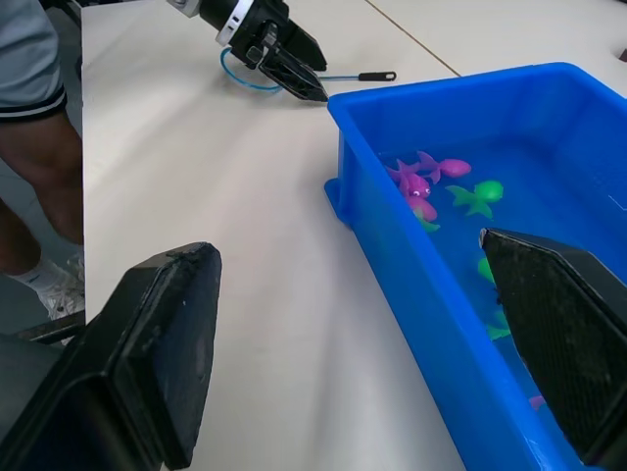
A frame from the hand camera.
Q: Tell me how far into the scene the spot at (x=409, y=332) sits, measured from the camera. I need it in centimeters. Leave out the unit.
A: 20.7
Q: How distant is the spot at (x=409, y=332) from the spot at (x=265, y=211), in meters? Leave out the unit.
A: 0.134
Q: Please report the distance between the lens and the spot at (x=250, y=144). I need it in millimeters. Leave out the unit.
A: 333
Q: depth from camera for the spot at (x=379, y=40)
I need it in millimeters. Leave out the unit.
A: 449
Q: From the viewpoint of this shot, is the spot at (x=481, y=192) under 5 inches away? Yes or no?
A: no
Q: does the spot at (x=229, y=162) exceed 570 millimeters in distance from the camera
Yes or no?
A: no
